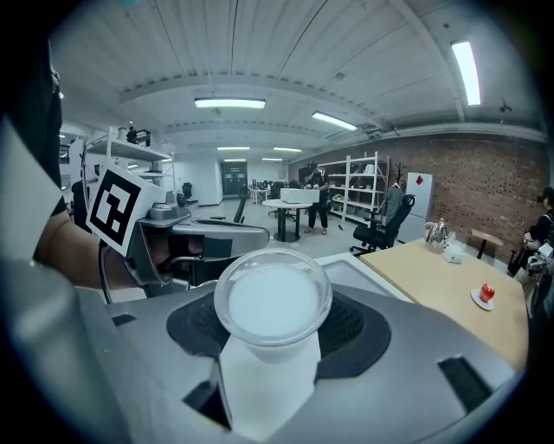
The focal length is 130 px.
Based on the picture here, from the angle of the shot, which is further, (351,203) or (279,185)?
(279,185)

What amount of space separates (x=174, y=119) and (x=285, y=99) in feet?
8.78

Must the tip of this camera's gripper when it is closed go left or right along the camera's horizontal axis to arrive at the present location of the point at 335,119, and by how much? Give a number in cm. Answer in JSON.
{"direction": "right", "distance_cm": 118.3}

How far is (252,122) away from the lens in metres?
3.17

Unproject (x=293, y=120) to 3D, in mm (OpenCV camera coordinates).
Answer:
(431, -2678, 3048)

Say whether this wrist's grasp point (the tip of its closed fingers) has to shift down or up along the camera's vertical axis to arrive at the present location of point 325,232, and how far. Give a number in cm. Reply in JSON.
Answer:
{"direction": "down", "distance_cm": 25.5}

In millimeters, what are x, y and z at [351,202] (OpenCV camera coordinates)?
(2213, -494, 3563)

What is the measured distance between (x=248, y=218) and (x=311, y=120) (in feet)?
10.97

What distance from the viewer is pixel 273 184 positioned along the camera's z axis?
4.30m

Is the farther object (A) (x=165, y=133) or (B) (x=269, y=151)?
(B) (x=269, y=151)

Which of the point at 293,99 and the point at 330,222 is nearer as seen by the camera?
the point at 293,99

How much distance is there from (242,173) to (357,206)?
497.5cm

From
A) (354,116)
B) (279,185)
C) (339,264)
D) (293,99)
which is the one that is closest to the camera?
(339,264)

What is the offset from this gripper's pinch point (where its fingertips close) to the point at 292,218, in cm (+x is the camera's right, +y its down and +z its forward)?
(45.7, -6.1, 378.1)

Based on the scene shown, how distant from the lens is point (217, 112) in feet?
6.98

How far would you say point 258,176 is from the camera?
19.214 feet

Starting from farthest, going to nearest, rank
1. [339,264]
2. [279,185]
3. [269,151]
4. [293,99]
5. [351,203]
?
1. [269,151]
2. [279,185]
3. [351,203]
4. [293,99]
5. [339,264]

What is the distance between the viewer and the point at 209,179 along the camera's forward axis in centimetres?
588.6

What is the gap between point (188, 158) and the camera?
17.198 feet

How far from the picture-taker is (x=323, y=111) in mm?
2441

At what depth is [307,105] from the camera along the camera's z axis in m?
2.27

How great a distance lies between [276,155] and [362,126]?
3.62m

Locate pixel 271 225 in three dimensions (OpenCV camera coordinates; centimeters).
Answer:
(-14.6, 17.1, 334.2)

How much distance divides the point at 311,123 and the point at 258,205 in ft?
13.04

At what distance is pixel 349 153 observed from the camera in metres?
3.88

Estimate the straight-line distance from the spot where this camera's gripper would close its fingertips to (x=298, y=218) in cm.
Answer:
254.3

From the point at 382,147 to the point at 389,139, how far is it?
1.015 ft
